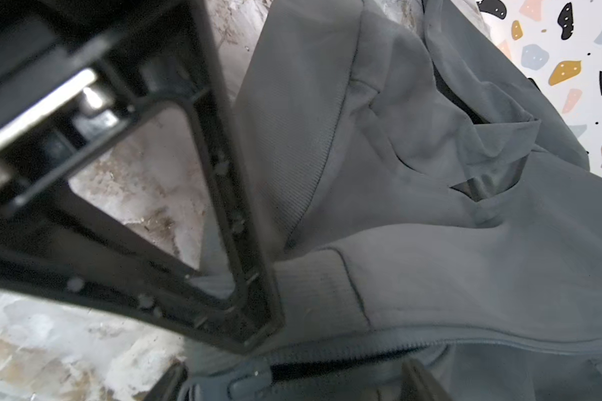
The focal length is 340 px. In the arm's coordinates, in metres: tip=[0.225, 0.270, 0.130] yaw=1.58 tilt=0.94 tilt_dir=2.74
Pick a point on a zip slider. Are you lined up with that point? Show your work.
Zip slider: at (209, 396)
Going straight down, the gripper lands at: (287, 377)
Offset right in the image ≈ -0.021 m
Offset up in the image ≈ -0.003 m
Image right, in the arm's axes = (cos(yaw), sin(yaw)) = (cos(1.58), sin(1.58)) = (-0.009, 1.000)
Image up, in the arm's axes = (-sin(yaw), cos(yaw)) = (-1.000, -0.009)
Move = offset right · image right + offset up · image up = -0.021 · (-0.009, 1.000) + (-0.003) · (-1.000, -0.009) = (0.003, -0.021) m
Goal = tip + move = (0.225, 0.270) + (0.003, -0.021) = (0.228, 0.249) m
Distance to move = √(0.003² + (-0.021)²) = 0.021 m
Lined up (within 0.02 m)? 0.021 ≥ 0.02, so no
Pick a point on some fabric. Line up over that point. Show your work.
Fabric: at (392, 150)
Going straight down, the gripper lands at: (287, 377)
Offset right in the image ≈ 0.139 m
Offset up in the image ≈ 0.137 m
Image right, in the arm's axes = (cos(yaw), sin(yaw)) = (cos(1.58), sin(1.58)) = (-0.009, 1.000)
Image up, in the arm's axes = (-sin(yaw), cos(yaw)) = (-1.000, -0.009)
Move = offset right · image right + offset up · image up = 0.139 · (-0.009, 1.000) + 0.137 · (-1.000, -0.009) = (-0.138, 0.138) m
Goal = tip + move = (0.225, 0.270) + (-0.138, 0.138) = (0.087, 0.408) m
Distance to move = √((-0.138)² + 0.138²) = 0.195 m
Lined up to begin with (within 0.02 m)? 0.195 ≥ 0.02, so no
